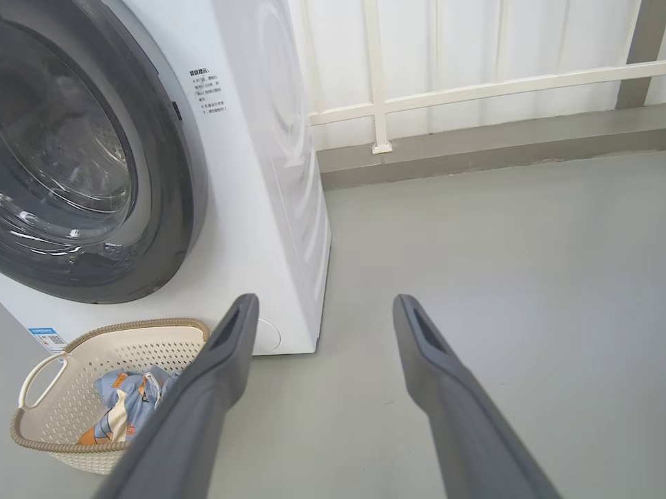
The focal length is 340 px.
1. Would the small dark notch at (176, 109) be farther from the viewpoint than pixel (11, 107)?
no
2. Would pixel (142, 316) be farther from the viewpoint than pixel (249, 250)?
yes
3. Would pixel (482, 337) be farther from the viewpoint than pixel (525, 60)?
no
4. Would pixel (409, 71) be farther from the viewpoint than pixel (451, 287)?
yes
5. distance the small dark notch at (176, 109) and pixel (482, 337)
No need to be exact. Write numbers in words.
fifty-seven centimetres
